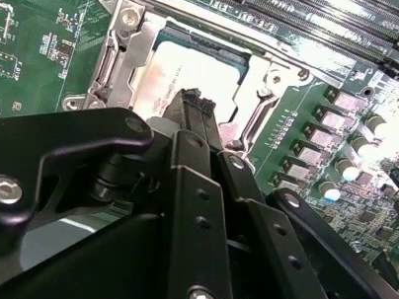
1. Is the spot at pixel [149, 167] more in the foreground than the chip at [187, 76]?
Yes.
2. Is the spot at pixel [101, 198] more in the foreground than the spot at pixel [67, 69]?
Yes.
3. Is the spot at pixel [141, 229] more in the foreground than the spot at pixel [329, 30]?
Yes.
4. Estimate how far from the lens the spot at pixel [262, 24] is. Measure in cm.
Estimated at 17cm.
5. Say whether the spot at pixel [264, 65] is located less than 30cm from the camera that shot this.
Yes.
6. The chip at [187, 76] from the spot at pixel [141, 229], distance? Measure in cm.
~10cm
